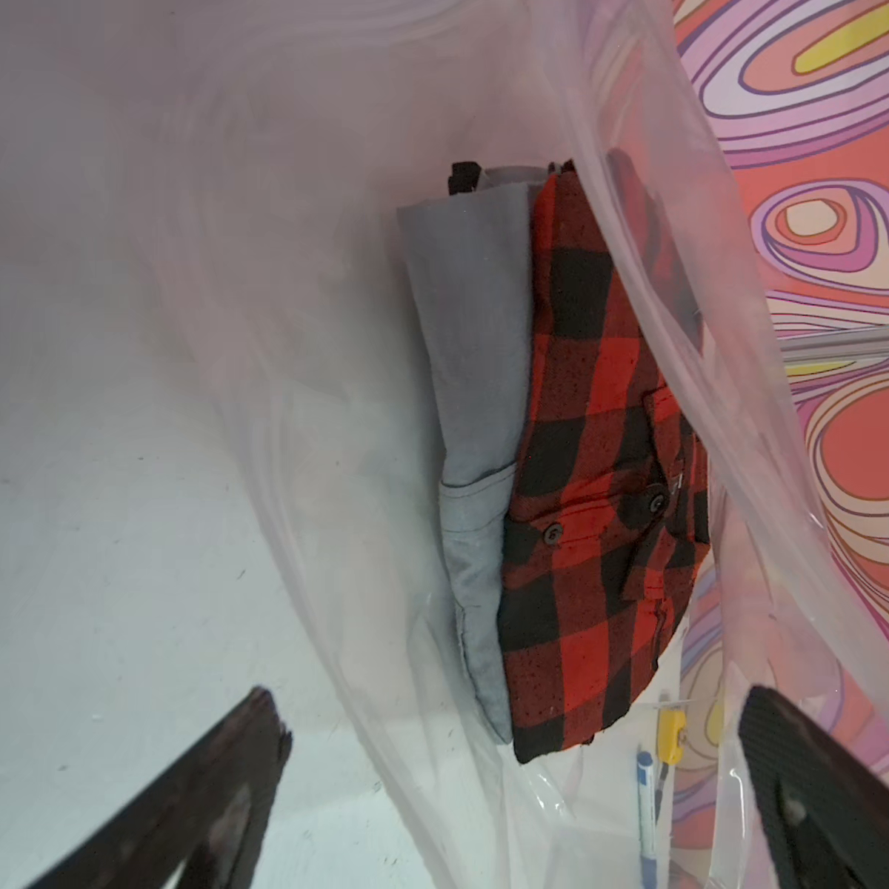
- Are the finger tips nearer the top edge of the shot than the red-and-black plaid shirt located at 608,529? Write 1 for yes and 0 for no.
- 0
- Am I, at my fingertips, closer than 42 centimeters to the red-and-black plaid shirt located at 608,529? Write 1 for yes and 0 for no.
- 1
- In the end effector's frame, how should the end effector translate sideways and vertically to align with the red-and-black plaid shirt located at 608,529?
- right by 6.3 centimeters, then down by 10.4 centimeters
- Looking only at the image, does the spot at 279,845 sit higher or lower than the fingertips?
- lower
